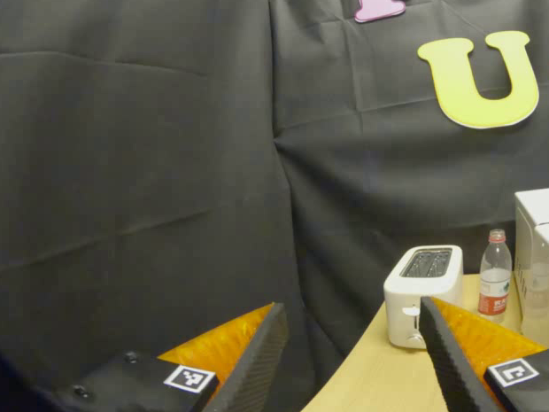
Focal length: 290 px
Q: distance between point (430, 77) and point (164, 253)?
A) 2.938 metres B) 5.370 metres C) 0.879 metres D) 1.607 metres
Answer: C) 0.879 metres
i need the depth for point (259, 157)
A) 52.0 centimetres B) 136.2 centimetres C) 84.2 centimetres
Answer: C) 84.2 centimetres
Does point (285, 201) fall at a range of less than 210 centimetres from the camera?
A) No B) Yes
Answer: B) Yes
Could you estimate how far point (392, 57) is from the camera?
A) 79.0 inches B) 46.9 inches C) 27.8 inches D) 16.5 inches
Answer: C) 27.8 inches
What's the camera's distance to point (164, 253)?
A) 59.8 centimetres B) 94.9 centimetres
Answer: A) 59.8 centimetres
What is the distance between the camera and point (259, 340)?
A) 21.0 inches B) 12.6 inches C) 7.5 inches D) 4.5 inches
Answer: D) 4.5 inches
